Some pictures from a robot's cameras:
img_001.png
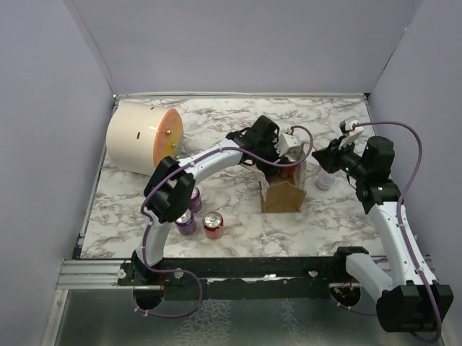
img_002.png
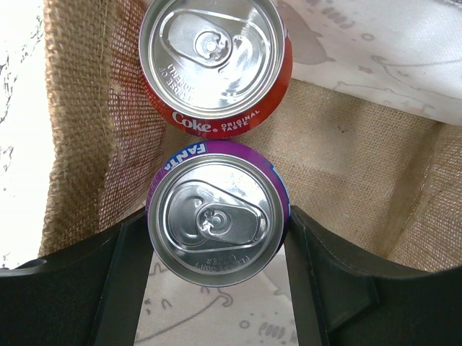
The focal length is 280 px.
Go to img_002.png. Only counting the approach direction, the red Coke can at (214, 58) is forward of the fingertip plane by 20mm.
